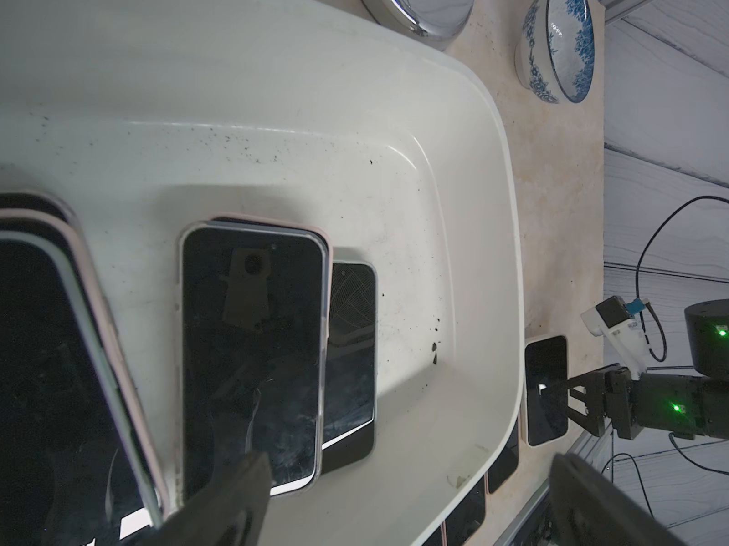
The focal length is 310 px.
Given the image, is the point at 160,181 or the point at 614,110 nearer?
the point at 160,181

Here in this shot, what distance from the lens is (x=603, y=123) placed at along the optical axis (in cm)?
54.1

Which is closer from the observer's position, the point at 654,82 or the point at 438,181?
the point at 438,181

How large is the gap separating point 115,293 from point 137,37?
0.107 m

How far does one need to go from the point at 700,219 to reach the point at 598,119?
0.237 m

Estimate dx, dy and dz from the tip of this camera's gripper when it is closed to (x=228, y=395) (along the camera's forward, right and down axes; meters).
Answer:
(0.067, -0.078, 0.003)

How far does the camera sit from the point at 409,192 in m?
0.271

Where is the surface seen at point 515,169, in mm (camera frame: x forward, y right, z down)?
(366, 189, -120)

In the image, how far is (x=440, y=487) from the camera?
0.709 feet

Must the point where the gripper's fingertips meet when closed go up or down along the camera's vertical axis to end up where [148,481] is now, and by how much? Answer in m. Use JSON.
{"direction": "down", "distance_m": 0.032}

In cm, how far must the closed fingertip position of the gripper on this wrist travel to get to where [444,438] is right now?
19.0

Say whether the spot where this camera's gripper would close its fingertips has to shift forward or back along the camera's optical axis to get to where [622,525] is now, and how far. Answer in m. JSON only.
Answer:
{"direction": "back", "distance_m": 0.037}

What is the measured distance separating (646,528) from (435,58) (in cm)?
20.7

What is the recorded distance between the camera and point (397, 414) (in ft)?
0.894

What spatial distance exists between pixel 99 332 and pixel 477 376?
10.49 inches

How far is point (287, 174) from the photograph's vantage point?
0.211 m

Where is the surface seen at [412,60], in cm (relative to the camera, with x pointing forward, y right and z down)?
(17.3, 2.8, -11.0)

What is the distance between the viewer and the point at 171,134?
0.583 ft

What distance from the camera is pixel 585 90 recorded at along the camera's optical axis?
351 mm

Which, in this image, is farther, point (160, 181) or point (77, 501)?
point (160, 181)

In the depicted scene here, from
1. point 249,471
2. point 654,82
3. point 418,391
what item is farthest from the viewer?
point 654,82

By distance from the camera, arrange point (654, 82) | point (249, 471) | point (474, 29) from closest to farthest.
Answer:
point (249, 471) → point (474, 29) → point (654, 82)

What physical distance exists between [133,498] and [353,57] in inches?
8.59

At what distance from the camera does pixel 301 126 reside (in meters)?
0.215

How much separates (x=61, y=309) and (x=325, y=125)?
167 mm

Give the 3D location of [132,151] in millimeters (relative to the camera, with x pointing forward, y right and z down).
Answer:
(170, -113, -56)

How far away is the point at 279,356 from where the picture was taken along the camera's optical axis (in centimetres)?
17.1
